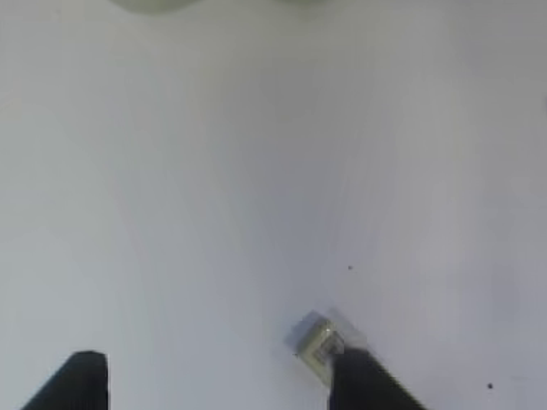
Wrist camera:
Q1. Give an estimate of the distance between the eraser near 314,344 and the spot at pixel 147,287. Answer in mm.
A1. 83mm

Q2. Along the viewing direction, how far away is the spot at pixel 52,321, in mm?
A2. 322mm

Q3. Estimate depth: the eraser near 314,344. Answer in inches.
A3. 13.1in

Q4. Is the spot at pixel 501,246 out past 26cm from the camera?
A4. yes

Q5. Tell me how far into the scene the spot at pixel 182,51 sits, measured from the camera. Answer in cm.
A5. 32.6cm

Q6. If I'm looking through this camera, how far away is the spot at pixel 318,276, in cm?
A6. 34.4cm

